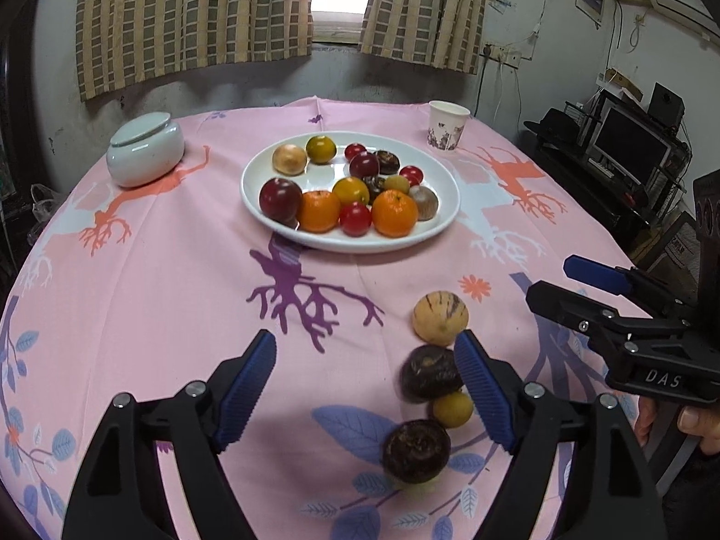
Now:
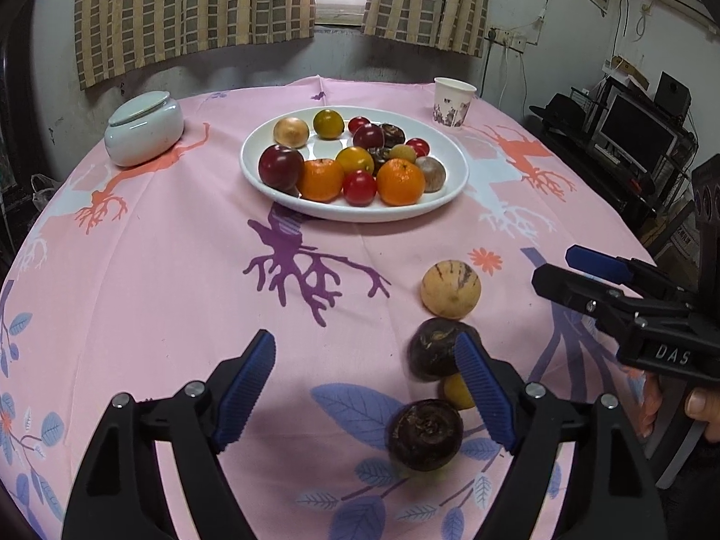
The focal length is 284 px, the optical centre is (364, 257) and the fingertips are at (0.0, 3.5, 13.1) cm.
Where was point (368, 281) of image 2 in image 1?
[363, 310]
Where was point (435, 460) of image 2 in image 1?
[424, 473]
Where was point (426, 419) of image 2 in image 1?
[415, 437]
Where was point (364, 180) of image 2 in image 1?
[360, 212]
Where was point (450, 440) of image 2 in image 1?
[437, 456]
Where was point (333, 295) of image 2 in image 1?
[331, 324]
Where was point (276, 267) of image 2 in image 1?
[278, 297]
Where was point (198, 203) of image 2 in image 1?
[200, 230]
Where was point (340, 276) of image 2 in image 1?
[338, 307]
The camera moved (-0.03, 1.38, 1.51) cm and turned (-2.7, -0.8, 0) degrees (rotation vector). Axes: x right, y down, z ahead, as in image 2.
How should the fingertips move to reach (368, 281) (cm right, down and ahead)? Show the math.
Match in image 1: (363, 310)
Lens distortion: too large to triangulate
Estimated depth ~ 20.1 cm
Right of the camera = (x - centre x) * depth / focal length = (368 - 364) * 20.1 / 284 = 0.3 cm
Down from the camera = (y - centre y) * depth / focal length = (281 - 257) * 20.1 / 284 = 1.7 cm
Offset = (right, down, depth) - fingertips = (0.3, 1.7, 20.1) - (0.0, 3.5, 13.1) = (0.3, -1.8, 7.0) cm
If I closed now, would that point be between the fingertips? no
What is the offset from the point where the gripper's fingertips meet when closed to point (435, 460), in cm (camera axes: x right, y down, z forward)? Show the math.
Match in image 1: (424, 473)
Lens distortion: too large to triangulate
Estimated depth ~ 11.6 cm
Right of the camera ~ 3.7 cm
Down from the camera ~ 10.6 cm
Offset = (right, down, depth) - fingertips = (3.7, 10.6, 11.6) - (0.0, 3.5, 13.1) = (3.7, 7.1, -1.5) cm
If I closed now, would that point be between the fingertips? no
